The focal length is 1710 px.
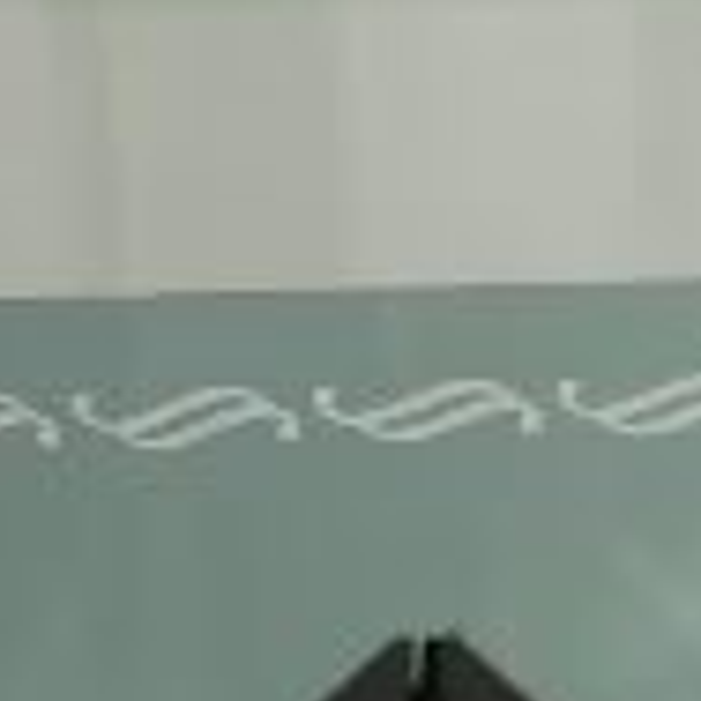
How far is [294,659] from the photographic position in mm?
279

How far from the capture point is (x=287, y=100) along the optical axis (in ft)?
0.81

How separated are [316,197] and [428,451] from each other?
0.145 feet

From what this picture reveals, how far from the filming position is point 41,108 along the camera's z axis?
0.25 metres

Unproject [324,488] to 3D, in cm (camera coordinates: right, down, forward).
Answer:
(-0.4, 2.2, 26.8)

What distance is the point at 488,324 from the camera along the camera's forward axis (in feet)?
0.85

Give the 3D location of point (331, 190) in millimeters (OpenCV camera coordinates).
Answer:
(-3, -24, 252)

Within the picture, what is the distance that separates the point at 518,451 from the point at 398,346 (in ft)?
0.08

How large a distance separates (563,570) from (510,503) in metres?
0.01

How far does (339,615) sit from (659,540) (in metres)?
0.05

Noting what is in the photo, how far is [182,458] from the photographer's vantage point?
267 millimetres

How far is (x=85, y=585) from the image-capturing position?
0.28m

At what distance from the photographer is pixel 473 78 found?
0.25m

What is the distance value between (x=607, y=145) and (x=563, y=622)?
0.08 m

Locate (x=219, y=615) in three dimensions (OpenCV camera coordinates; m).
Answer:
(-0.021, 0.043, 0.276)

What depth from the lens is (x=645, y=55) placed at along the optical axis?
0.802ft

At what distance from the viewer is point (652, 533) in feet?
0.89

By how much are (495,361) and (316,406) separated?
0.03 meters
